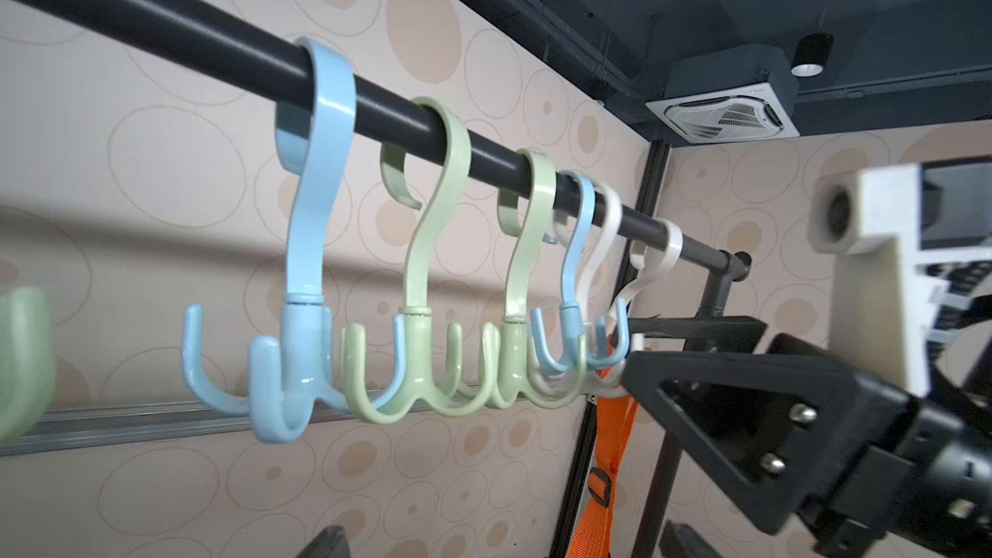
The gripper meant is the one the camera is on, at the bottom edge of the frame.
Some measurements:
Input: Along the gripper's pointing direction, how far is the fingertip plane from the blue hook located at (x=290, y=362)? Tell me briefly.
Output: 3.6 cm from the fingertips.
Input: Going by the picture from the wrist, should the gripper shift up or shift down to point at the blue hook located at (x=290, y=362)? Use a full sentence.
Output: Head up to aim at the blue hook located at (x=290, y=362).
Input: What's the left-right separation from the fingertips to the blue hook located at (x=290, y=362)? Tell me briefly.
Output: Looks like 6.4 cm to the left.
